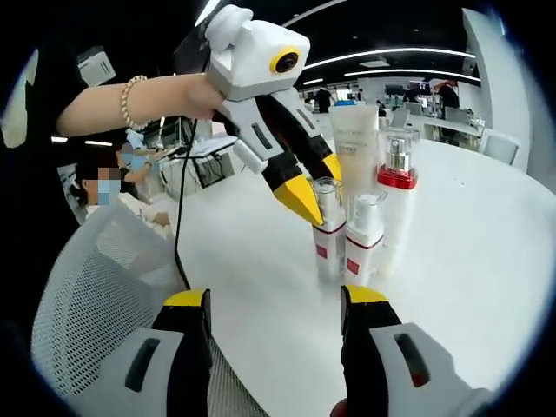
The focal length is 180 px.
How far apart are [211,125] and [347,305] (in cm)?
107.0

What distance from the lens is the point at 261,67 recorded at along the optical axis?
0.107 meters

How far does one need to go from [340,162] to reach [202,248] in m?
0.279

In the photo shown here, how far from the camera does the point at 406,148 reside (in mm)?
119

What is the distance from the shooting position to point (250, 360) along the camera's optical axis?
0.136 meters

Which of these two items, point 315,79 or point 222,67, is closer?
point 222,67

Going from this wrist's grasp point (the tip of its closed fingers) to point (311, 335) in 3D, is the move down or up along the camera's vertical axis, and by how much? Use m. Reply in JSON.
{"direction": "down", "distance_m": 0.072}

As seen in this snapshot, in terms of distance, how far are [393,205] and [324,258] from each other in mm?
89

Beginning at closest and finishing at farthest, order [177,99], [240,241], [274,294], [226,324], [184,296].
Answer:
[184,296] < [177,99] < [226,324] < [274,294] < [240,241]

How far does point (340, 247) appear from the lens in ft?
0.564

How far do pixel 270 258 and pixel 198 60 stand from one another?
914 mm

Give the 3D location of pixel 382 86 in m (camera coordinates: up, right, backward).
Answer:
(3.476, 3.036, -3.667)

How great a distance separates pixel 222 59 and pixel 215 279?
269 millimetres

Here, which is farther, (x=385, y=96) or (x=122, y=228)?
(x=385, y=96)

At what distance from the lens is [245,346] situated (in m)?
0.152

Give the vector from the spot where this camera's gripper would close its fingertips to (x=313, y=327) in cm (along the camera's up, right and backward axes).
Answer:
(-6.6, 2.8, -3.2)

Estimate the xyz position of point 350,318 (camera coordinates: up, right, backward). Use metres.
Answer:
(-0.049, 0.034, -0.068)

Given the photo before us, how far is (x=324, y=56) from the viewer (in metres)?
3.404

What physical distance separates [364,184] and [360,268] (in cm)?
8.3

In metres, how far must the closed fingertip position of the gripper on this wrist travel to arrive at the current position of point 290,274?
0.110

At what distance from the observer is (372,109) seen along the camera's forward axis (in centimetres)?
13.0

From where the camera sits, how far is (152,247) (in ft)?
0.946

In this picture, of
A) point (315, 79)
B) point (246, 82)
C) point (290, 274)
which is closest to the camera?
point (246, 82)

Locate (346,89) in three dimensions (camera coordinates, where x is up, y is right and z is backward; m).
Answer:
(3.530, 2.081, -4.263)

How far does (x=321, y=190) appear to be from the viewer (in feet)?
0.491

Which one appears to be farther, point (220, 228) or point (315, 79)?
point (315, 79)

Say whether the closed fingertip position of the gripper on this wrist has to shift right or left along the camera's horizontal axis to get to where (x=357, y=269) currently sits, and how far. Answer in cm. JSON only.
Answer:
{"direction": "right", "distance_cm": 6.5}
